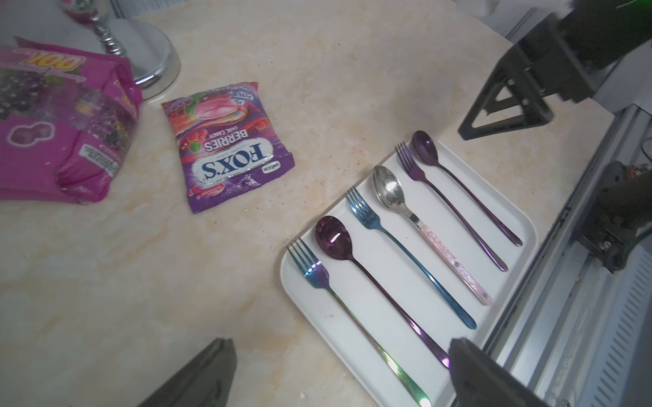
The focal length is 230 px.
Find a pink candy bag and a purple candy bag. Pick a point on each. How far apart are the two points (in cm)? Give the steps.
Pink candy bag: at (71, 96), depth ≈ 22.5 cm
Purple candy bag: at (234, 154), depth ≈ 27.0 cm
Difference across the image ≈ 14.9 cm
Depth difference = 27.0 − 22.5 = 4.5 cm
Distance = √(difference across the image² + depth difference²) = √(14.9² + 4.5²) = 15.6 cm
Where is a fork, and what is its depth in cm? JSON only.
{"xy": [413, 170], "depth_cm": 32.7}
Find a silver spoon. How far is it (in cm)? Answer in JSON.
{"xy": [388, 188], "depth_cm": 29.4}
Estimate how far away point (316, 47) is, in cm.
40.9
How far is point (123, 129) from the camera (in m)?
0.253
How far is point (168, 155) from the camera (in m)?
0.284
